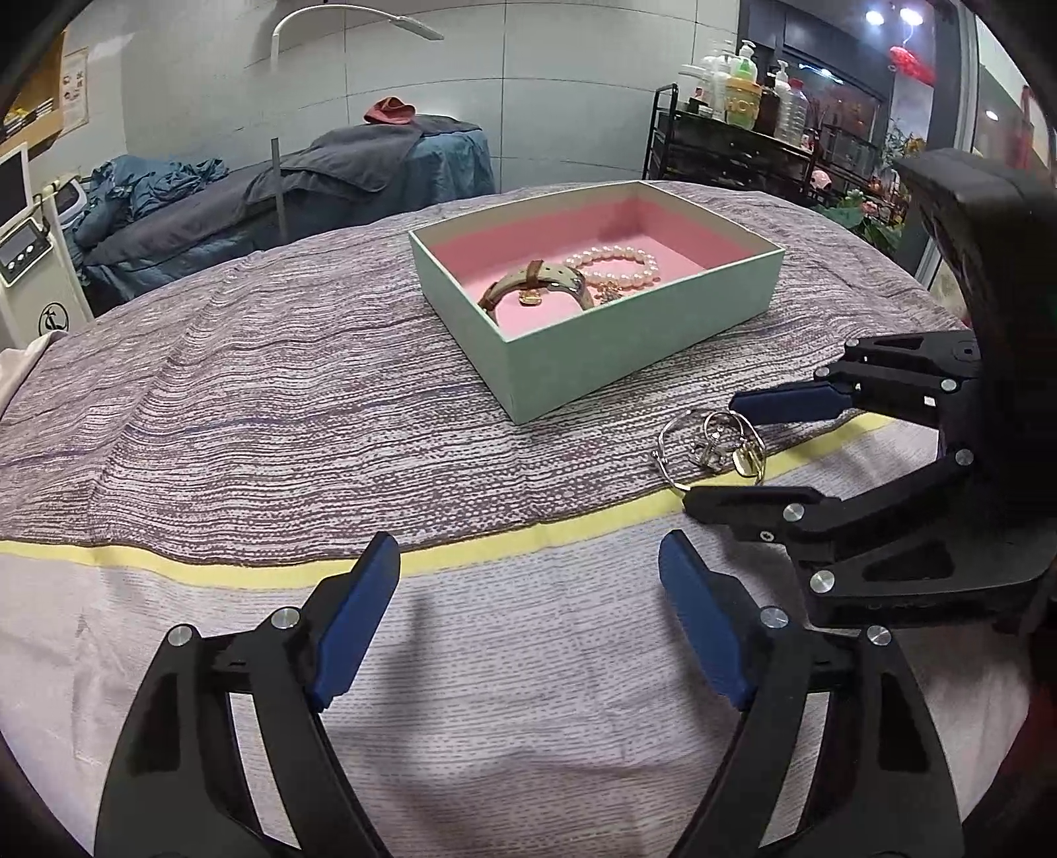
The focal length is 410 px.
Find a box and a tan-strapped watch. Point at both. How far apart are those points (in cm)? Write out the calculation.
Box: at (545, 356), depth ≈ 16.4 cm
Tan-strapped watch: at (537, 275), depth ≈ 16.3 cm
Difference in the image plane ≈ 3.5 cm
Depth difference = 16.4 − 16.3 = 0.1 cm
Distance = √(difference in the image plane² + depth difference²) = √(3.5² + 0.1²) = 3.5 cm
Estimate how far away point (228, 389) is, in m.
0.201
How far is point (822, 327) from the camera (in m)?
0.220
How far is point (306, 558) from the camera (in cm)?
13.9
